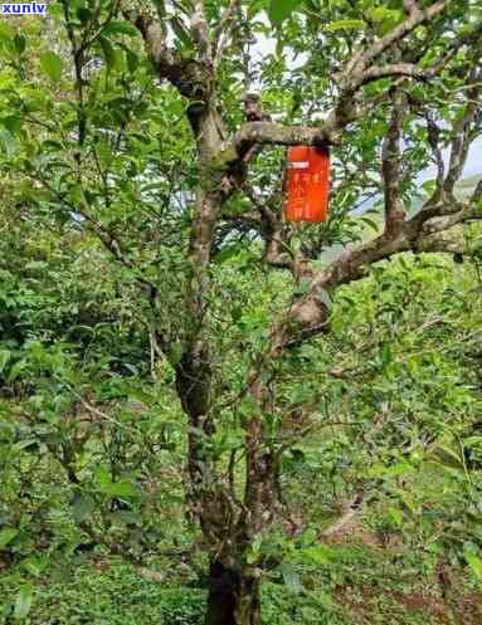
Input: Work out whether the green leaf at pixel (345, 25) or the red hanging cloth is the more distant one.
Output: The red hanging cloth
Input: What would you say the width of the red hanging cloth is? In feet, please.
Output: 0.3 ft
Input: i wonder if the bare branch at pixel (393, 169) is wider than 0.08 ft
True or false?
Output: True
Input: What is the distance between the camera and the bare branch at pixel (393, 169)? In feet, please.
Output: 8.6 ft
